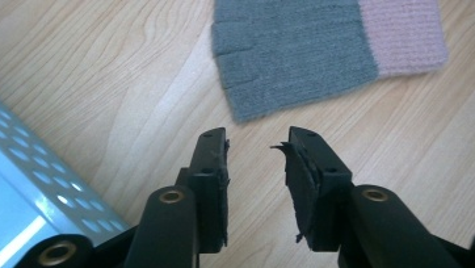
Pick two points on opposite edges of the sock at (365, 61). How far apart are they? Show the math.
Real size ≈ 15.0 cm
Opposite edges: (217, 61), (445, 61)
Apparent size = 445 − 217 = 228 px
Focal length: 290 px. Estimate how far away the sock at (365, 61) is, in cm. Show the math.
Distance = focal length × real size ÷ apparent size = 290 × 15.0 ÷ 228 = 19.1 cm
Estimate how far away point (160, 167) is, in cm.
17.7
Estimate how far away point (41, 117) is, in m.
0.18
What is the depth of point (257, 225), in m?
0.17
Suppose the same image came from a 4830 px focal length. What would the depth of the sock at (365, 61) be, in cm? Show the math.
Distance = focal length × real size ÷ apparent size = 4830 × 15.0 ÷ 228 = 317.8 cm
